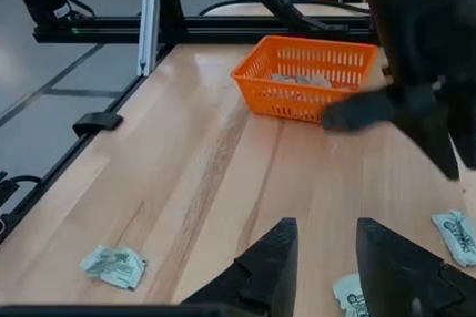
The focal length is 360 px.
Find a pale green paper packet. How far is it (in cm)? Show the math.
Position in the image: (114, 266)
Endpoints: (90, 254), (142, 274)
Size in the image = √((142 − 90)² + (274 − 254)²) = 56 px
Real size ≈ 4.6 cm
Depth = focal length × real size ÷ size in the image = 360 × 4.6 ÷ 56 = 29.6 cm
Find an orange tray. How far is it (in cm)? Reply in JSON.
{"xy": [284, 55], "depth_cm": 48.3}
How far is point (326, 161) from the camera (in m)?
0.379
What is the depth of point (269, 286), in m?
0.065
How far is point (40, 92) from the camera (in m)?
2.223
